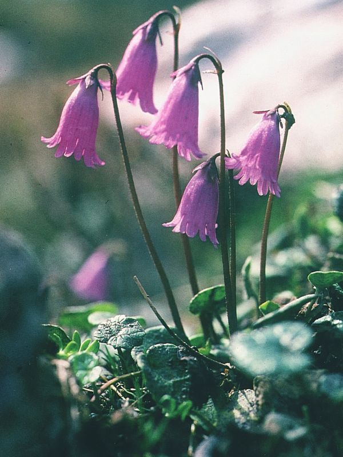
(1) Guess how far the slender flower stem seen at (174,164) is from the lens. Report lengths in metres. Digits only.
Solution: 0.130
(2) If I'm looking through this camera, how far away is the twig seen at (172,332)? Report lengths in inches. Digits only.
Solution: 4.4
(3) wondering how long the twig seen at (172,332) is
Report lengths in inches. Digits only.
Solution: 0.7
